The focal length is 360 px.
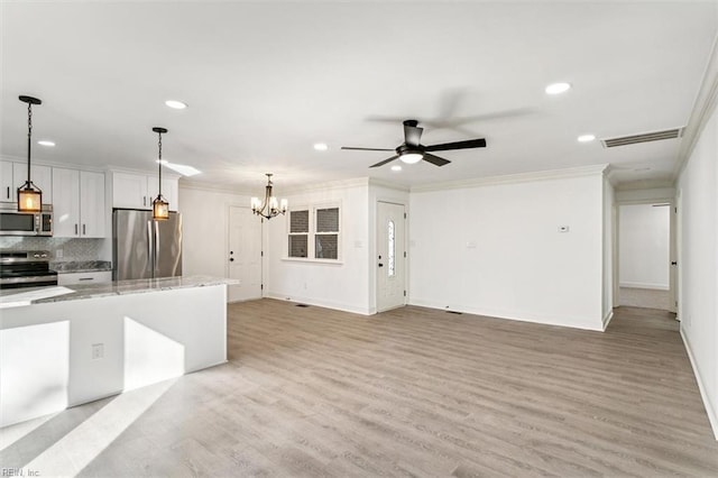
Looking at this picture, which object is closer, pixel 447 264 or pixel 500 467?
pixel 500 467

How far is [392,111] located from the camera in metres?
3.24

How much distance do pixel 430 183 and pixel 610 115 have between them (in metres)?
3.97

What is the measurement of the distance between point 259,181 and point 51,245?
3.39 m

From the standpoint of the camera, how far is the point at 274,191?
8242mm

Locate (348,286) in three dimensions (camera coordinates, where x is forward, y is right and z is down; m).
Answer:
(7.00, -0.21, 0.93)

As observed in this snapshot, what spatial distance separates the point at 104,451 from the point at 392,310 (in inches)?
208

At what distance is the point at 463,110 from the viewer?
10.5 feet

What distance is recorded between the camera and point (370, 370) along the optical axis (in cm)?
385

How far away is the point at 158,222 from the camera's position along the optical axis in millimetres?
5945

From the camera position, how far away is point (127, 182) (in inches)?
225

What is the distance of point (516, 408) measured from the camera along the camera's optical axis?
2984 millimetres

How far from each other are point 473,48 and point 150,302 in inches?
138

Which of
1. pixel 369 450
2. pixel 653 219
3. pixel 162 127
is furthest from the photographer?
pixel 653 219

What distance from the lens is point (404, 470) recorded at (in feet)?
7.18

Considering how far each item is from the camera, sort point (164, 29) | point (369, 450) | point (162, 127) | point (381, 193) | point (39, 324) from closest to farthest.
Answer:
point (164, 29)
point (369, 450)
point (39, 324)
point (162, 127)
point (381, 193)

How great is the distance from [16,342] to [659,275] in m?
12.9

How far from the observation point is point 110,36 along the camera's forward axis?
2053 mm

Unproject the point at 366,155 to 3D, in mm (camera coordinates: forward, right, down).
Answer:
(4875, 99, -1134)

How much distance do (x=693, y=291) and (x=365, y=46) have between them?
15.0 ft

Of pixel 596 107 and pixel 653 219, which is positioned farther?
pixel 653 219

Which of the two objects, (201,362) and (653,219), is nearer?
(201,362)

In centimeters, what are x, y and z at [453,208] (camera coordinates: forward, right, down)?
(702, 185, -60)
